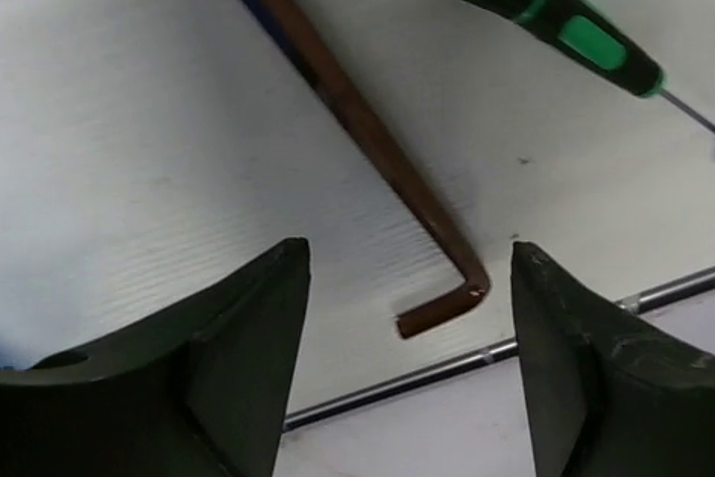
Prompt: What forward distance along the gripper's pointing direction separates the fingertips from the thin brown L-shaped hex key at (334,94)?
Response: I'd say 0.023 m.

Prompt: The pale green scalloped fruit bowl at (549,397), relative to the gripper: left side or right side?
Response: I can't tell, because I don't see any pale green scalloped fruit bowl.

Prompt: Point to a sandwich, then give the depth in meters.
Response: No sandwich in view, so I can't say.

